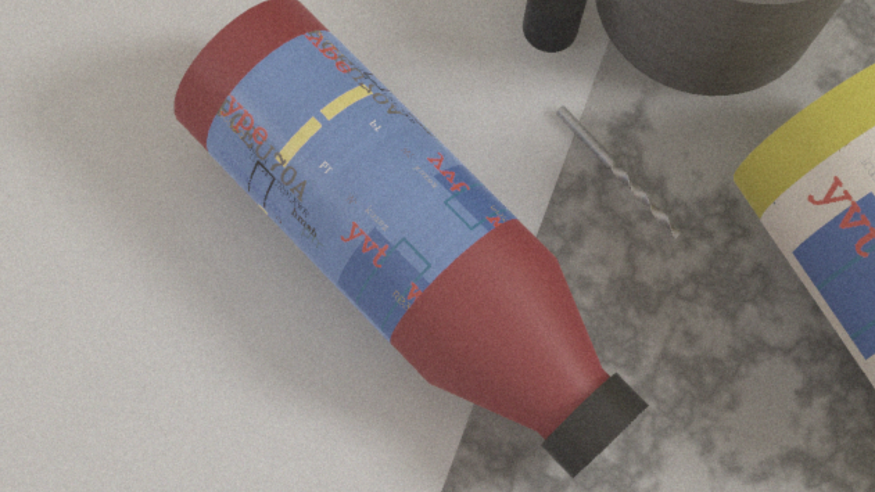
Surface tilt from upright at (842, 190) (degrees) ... 47
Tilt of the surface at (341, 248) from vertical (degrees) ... 38
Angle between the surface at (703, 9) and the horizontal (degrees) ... 89
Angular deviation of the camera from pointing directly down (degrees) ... 18
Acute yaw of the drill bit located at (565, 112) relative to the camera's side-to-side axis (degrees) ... 49
